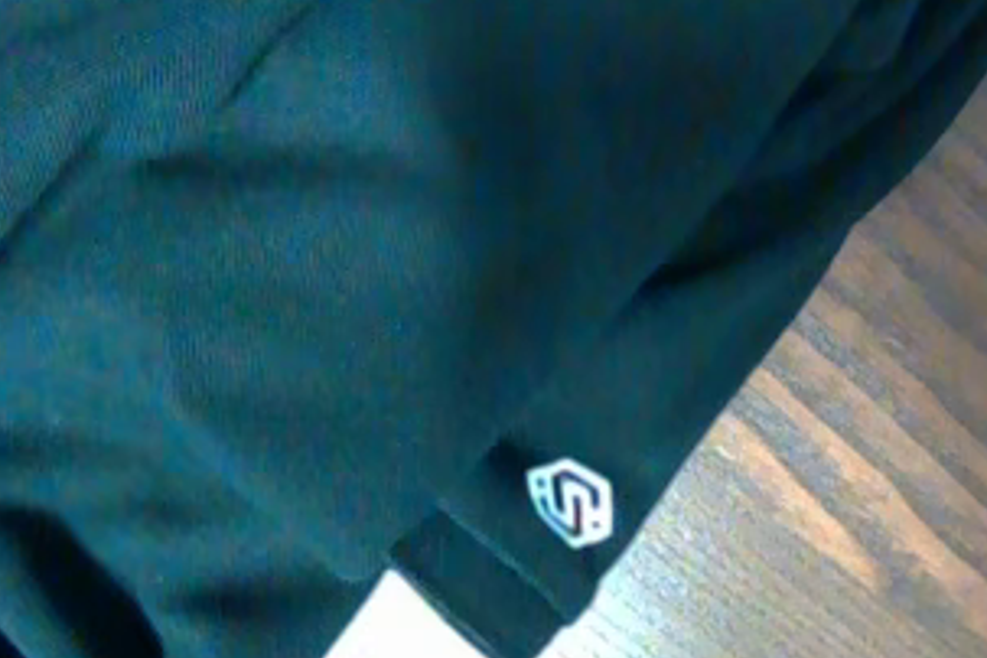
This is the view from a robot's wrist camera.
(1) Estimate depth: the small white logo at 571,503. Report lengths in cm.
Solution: That's 20.5 centimeters.
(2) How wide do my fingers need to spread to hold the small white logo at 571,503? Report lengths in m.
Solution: About 0.017 meters across.
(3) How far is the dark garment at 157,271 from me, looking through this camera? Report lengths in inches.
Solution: About 7.1 inches from the camera.
